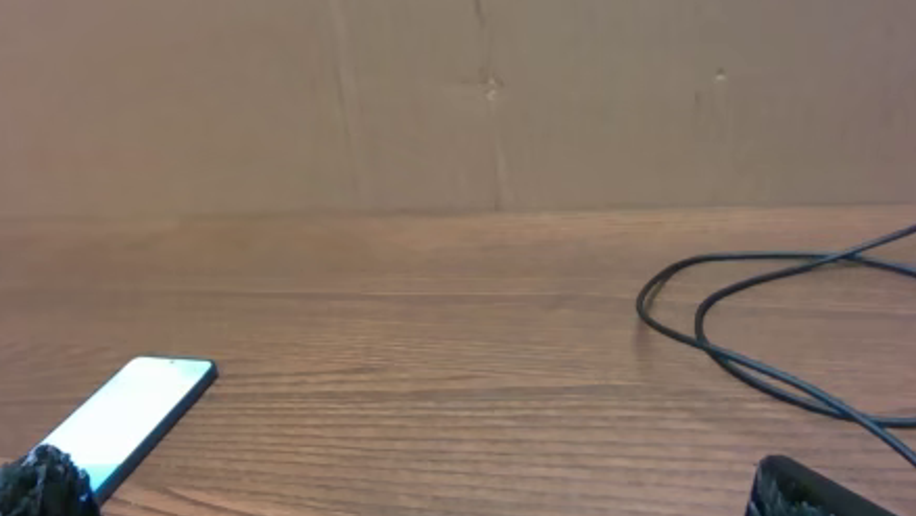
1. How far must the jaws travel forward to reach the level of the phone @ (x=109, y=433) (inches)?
10.1 in.
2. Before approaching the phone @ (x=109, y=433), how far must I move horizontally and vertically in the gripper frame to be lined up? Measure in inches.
Left 7.7 in, down 8.3 in.
